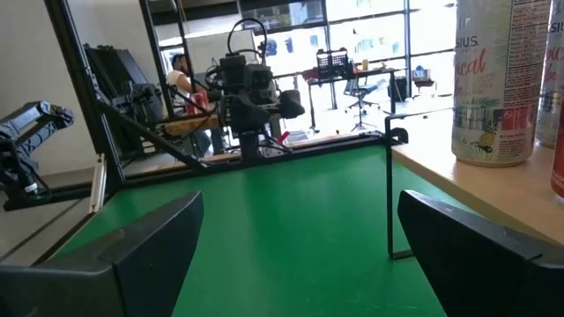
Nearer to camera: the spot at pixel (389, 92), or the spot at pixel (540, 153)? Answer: the spot at pixel (540, 153)
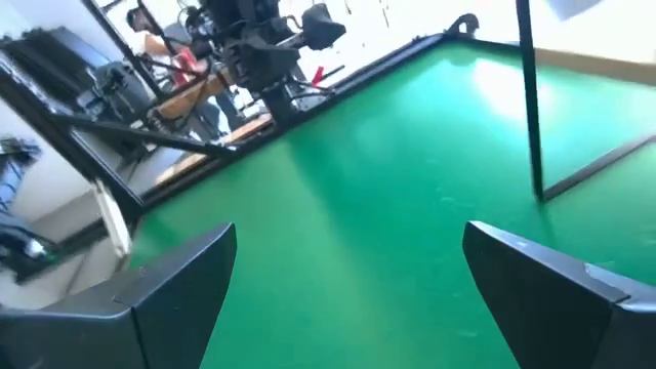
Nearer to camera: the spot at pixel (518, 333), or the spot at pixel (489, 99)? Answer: the spot at pixel (518, 333)
